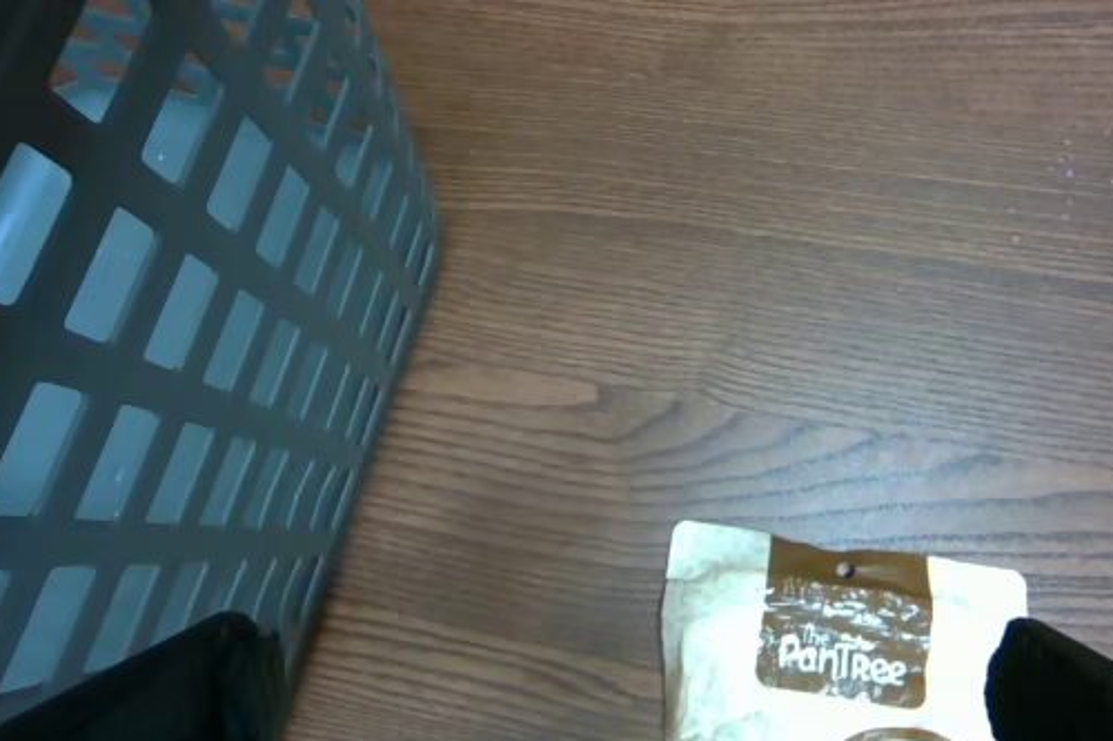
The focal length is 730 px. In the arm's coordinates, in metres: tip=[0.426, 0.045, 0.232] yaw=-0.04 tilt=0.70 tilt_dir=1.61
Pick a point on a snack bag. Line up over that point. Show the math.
Snack bag: pixel (826, 646)
Going straight down, the gripper lands at: (644, 605)
Gap right in the image ≈ 0.081 m
Gap up in the image ≈ -0.016 m
Image right, in the arm's axes = (cos(yaw), sin(yaw)) = (cos(-0.04), sin(-0.04)) = (0.999, -0.040)
Image up, in the arm's axes = (-sin(yaw), cos(yaw)) = (0.040, 0.999)
Move = gap right × image right + gap up × image up = 0.081 × (0.999, -0.040) + (-0.016) × (0.040, 0.999) = (0.080, -0.019) m
Goal = tip + move = (0.426, 0.045) + (0.080, -0.019) = (0.506, 0.026) m
Distance to move = √(0.080² + (-0.019)²) = 0.082 m
Already lined up (within 0.02 m)? 0.082 ≥ 0.02, so no
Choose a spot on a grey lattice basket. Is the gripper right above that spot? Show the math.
Grey lattice basket: pixel (170, 225)
Going straight down, the gripper lands at: (644, 605)
Gap right in the image ≈ -0.105 m
Gap up in the image ≈ 0.087 m
Image right, in the arm's axes = (cos(yaw), sin(yaw)) = (cos(-0.04), sin(-0.04)) = (0.999, -0.040)
Image up, in the arm's axes = (-sin(yaw), cos(yaw)) = (0.040, 0.999)
Move = gap right × image right + gap up × image up = -0.105 × (0.999, -0.040) + 0.087 × (0.040, 0.999) = (-0.101, 0.091) m
Goal = tip + move = (0.426, 0.045) + (-0.101, 0.091) = (0.325, 0.136) m
Distance to move = √((-0.101)² + 0.091²) = 0.136 m
Lined up (within 0.02 m)? 0.136 ≥ 0.02, so no
